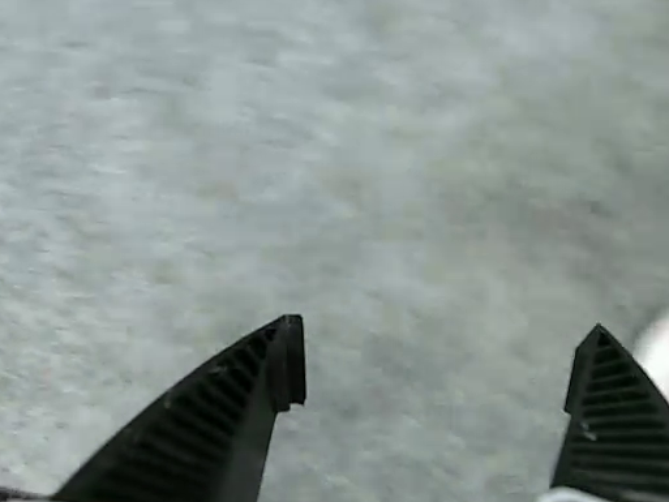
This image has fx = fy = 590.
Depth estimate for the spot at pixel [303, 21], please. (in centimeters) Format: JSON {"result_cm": 15.1}
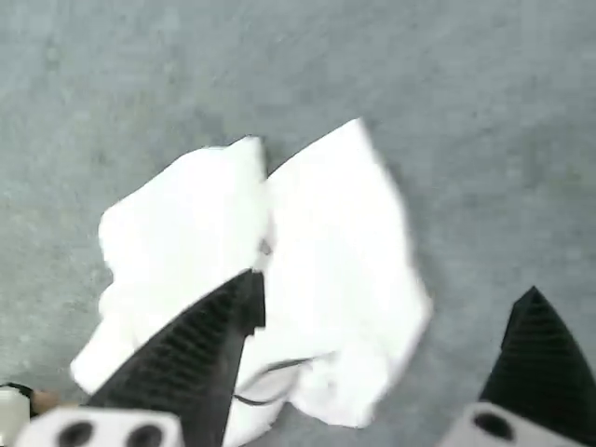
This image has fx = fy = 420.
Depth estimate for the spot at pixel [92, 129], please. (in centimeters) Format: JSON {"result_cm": 26.3}
